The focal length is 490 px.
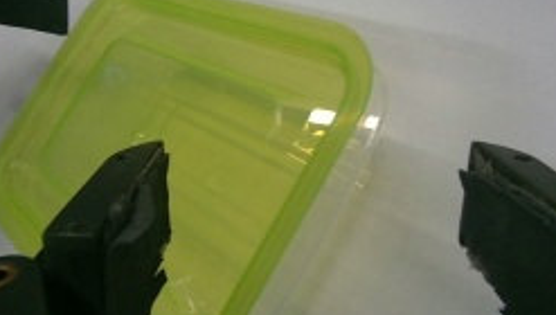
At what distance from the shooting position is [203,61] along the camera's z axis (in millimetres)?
233

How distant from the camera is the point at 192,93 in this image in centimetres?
22.9

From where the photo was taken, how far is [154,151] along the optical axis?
0.097 metres

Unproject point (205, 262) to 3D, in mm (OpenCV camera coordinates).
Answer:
(-28, 41, 191)

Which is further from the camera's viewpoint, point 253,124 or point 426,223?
point 253,124

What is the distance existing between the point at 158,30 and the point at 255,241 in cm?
13.7

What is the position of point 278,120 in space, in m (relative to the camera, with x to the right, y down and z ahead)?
(0.000, -0.015, 0.199)

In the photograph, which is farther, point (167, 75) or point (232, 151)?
point (167, 75)

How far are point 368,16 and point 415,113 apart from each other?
0.166 feet

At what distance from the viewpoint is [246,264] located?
0.182 metres

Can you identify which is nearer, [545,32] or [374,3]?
[545,32]

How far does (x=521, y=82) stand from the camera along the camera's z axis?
0.514ft

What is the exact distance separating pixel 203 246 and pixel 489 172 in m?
0.127

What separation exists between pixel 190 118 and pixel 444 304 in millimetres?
134

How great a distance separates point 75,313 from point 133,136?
0.583 ft

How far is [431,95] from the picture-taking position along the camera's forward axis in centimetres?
17.1

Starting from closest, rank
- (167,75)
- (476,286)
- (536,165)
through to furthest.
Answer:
(536,165) → (476,286) → (167,75)

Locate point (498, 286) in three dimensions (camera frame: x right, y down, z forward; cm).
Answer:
(4.1, 2.4, 9.1)

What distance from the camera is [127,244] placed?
0.075m

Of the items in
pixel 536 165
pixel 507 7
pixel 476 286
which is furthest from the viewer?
pixel 507 7

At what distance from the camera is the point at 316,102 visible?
193 millimetres

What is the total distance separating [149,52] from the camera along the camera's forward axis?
0.839ft
